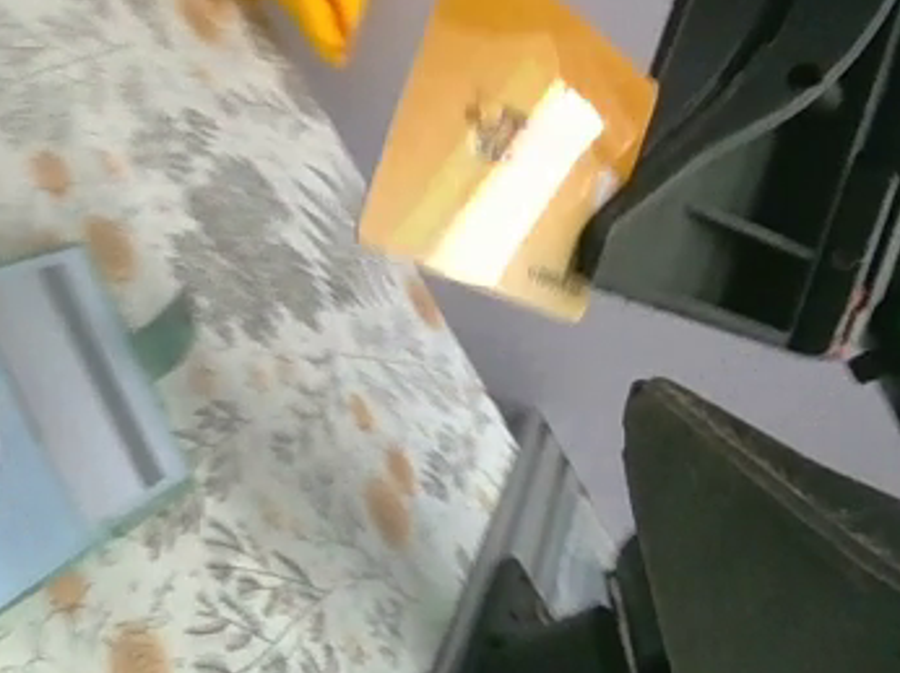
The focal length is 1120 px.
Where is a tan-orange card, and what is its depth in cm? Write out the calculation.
Pixel: (524, 107)
Endpoints: (465, 282), (564, 2)
Size in the image = √((564 − 465)² + (282 − 2)²) = 297 px
True size ≈ 5.3 cm
Distance from the camera = focal length × true size / size in the image = 1120 × 5.3 / 297 = 20.0 cm
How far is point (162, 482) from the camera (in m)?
0.399
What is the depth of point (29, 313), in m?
0.377
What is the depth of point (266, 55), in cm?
72.5
